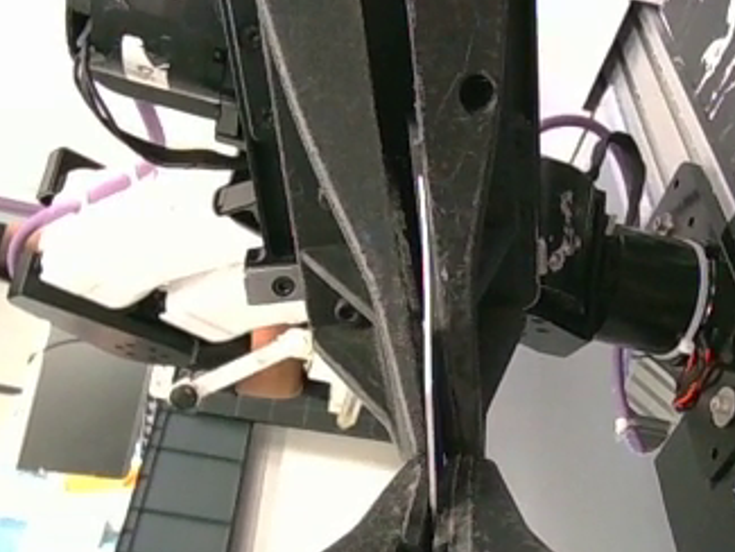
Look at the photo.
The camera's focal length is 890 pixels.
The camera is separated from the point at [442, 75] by 188 millimeters.
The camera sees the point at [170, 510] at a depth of 2468 millimeters.
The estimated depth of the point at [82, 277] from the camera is 488 millimeters.
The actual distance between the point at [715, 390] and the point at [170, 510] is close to 2246 millimeters.
